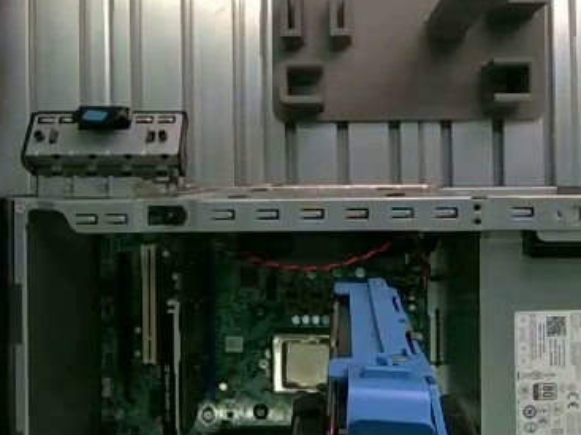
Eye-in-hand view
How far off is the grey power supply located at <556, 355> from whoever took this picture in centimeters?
about 32.0 cm

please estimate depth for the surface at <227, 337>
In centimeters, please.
about 47.6 cm

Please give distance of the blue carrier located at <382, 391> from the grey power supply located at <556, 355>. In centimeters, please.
about 23.0 cm

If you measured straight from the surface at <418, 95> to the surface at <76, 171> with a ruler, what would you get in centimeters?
about 24.9 cm

